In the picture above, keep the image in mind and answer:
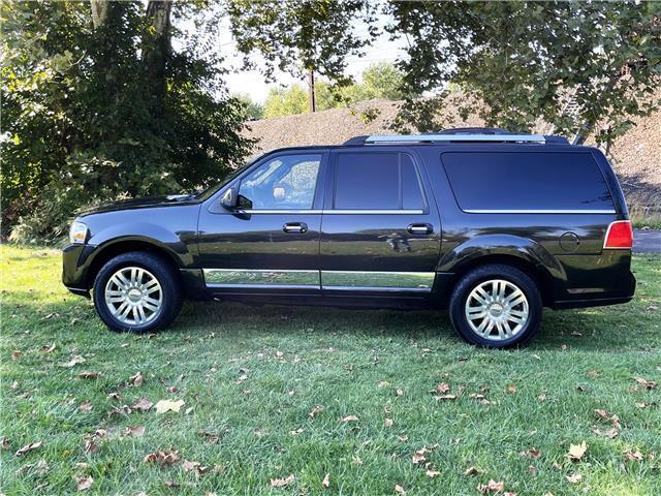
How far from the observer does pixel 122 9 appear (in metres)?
11.4

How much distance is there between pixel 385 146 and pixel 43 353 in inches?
138

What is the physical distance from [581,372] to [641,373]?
48 centimetres

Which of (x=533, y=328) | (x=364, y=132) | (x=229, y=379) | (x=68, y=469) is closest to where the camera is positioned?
(x=68, y=469)

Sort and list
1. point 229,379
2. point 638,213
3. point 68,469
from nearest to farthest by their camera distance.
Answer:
point 68,469
point 229,379
point 638,213

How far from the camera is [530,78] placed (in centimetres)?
845

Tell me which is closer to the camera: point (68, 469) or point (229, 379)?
point (68, 469)

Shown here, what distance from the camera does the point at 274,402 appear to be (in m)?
3.68

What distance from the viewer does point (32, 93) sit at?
37.5 ft

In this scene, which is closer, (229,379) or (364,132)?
(229,379)

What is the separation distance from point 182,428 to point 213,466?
50cm

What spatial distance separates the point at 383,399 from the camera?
12.2ft

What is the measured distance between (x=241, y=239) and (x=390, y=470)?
2.93m

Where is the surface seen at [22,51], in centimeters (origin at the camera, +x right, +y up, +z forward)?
(-523, 334, 944)

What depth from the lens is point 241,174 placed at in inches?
212

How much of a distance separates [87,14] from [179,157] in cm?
352

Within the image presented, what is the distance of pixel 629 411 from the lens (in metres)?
3.56

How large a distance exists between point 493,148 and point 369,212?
130 centimetres

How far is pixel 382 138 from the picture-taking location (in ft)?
17.7

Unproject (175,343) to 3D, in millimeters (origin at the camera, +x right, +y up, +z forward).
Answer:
(-1410, -866, 5047)

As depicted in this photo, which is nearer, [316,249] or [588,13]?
[316,249]

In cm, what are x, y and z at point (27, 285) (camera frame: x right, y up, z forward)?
(-398, -50, 731)

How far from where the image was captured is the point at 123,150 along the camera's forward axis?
11.5 m
